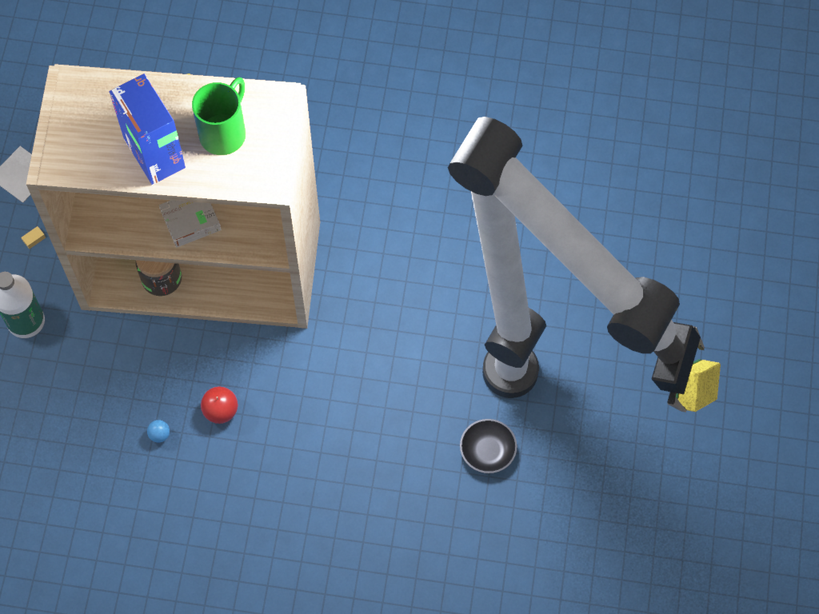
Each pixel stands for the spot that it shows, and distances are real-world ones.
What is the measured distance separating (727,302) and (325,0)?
999 mm

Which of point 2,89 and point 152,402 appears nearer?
point 152,402

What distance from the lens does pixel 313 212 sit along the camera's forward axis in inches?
124.63

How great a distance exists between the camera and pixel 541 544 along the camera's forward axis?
306.1 centimetres

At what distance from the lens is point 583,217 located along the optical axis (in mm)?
3311

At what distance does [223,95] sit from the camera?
9.057 ft

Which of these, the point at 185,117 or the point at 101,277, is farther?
the point at 101,277

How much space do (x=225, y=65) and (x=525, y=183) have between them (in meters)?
1.123

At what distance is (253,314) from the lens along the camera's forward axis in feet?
10.549

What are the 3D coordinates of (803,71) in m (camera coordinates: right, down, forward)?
(0.770, -0.460, 3.435)

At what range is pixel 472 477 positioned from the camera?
3110 mm

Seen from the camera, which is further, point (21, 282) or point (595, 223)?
point (595, 223)

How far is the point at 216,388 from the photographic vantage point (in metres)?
3.119

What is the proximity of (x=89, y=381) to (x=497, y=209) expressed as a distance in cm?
96.6

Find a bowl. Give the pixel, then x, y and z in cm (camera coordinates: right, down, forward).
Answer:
[488,445], at (14.0, 24.7, 312.9)

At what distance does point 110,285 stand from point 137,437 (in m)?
0.297

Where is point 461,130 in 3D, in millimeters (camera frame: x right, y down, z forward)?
(101, -339, 3384)

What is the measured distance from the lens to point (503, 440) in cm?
313.0

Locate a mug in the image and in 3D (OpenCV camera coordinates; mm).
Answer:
[220, 117], at (-303, -304, 2815)
